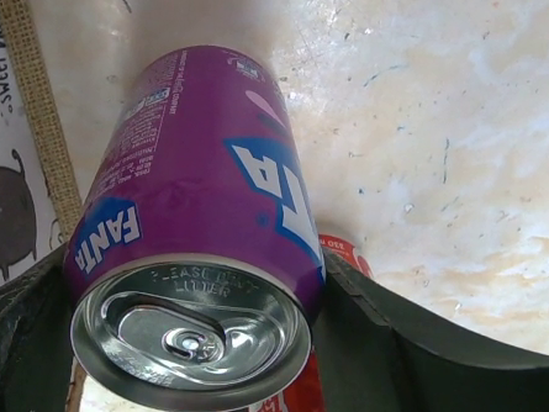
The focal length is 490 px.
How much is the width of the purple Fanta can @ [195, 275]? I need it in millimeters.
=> ~57 millimeters.
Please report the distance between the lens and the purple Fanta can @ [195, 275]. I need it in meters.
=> ~0.096 meters.
